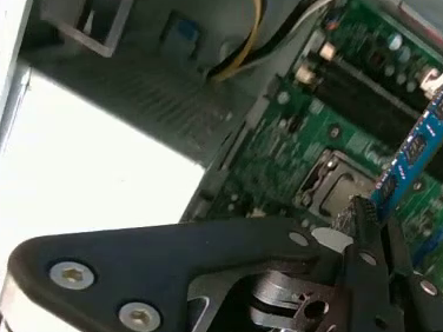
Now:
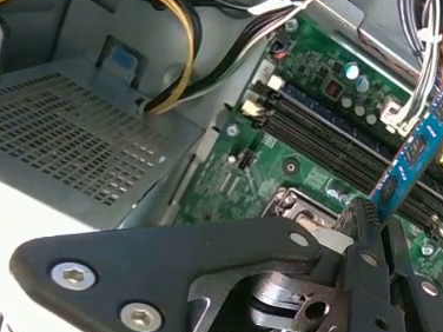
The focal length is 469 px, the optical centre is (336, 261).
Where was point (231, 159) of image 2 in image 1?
[282, 123]
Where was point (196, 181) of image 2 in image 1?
[246, 147]
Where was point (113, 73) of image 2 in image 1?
[177, 44]
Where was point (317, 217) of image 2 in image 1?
[357, 179]
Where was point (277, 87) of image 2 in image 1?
[328, 56]
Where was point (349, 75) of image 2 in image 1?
[391, 47]
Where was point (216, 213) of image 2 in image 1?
[263, 176]
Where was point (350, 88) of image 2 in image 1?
[392, 59]
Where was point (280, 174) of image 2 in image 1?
[325, 139]
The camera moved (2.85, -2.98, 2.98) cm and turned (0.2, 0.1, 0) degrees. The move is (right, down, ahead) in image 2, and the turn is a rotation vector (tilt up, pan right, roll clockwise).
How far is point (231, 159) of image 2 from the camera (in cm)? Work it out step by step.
Same point in image 1: (282, 123)
Lens distortion: small
Without the rotation = (282, 123) rotated by (-0.2, -0.1, 0) degrees = (281, 125)
Disparity in x = 281 − 231 = 50 px
Pixels from centre = 281 − 336 = -55 px
Depth = (focal length × move right − pixels from centre × move ahead) / disparity = (469 × 2.85 − (-55) × 2.98) / 50 = (1336.65 − (-163.9)) / 50 = 1500.55 / 50 = 30.0 cm
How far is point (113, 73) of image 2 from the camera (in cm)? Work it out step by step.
Same point in image 1: (177, 44)
Lens distortion: small
Without the rotation = (177, 44) rotated by (-0.2, -0.1, 0) degrees = (176, 46)
Disparity in x = 176 − 113 = 63 px
Pixels from centre = 176 − 336 = -160 px
Depth = (focal length × move right − pixels from centre × move ahead) / disparity = (469 × 2.85 − (-160) × 2.98) / 63 = (1336.65 − (-476.8)) / 63 = 1813.45 / 63 = 28.8 cm
